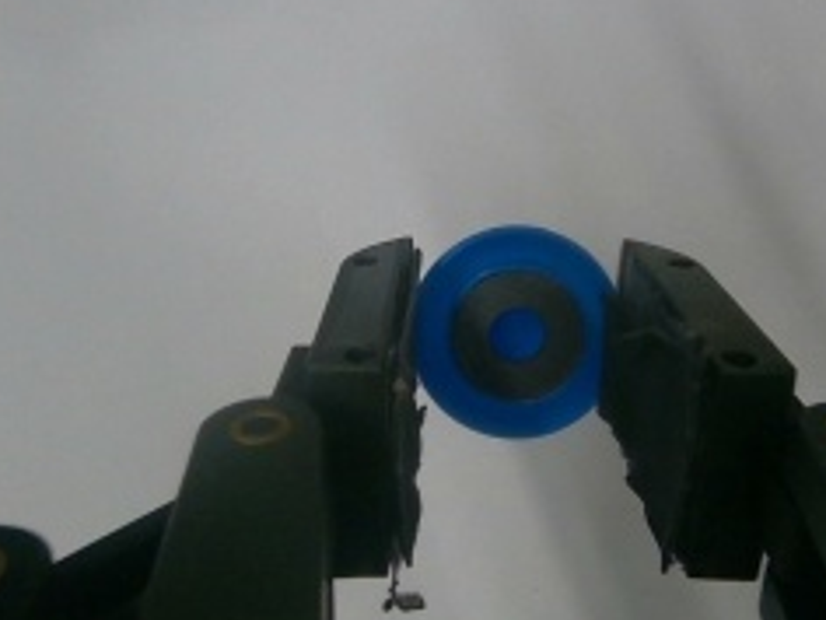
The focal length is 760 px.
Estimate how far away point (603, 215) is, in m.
0.213
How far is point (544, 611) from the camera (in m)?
0.190
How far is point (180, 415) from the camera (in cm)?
20.4
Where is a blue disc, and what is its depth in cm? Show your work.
Location: (516, 274)
Opposite edges: (496, 436), (522, 227)
Size in pixels = sqrt((522 - 496)**2 + (436 - 227)**2) = 211 px
Actual size ~ 2.4 cm
Depth = focal length * actual size / size in pixels = 760 * 2.4 / 211 = 8.6 cm
